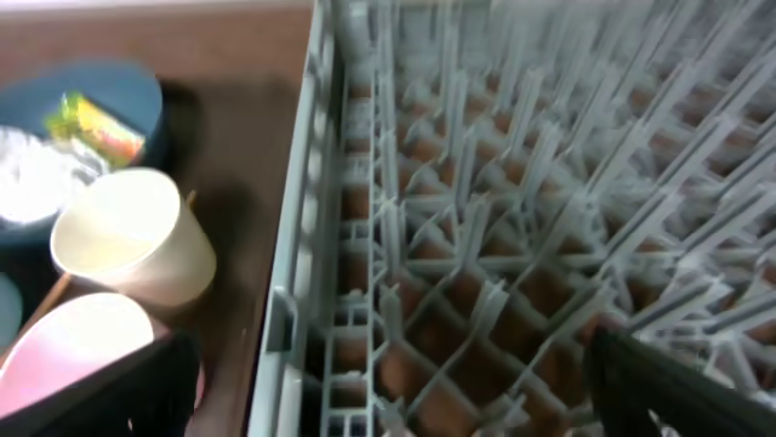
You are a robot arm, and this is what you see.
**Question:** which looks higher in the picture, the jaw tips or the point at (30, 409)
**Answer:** The jaw tips

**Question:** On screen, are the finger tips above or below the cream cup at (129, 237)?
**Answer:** Below

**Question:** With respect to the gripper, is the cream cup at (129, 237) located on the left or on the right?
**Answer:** Left

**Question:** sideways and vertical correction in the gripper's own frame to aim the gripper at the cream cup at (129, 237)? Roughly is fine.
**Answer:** Left 16 centimeters, down 4 centimeters

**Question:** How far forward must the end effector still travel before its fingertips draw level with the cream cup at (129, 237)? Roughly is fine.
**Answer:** Approximately 14 centimeters

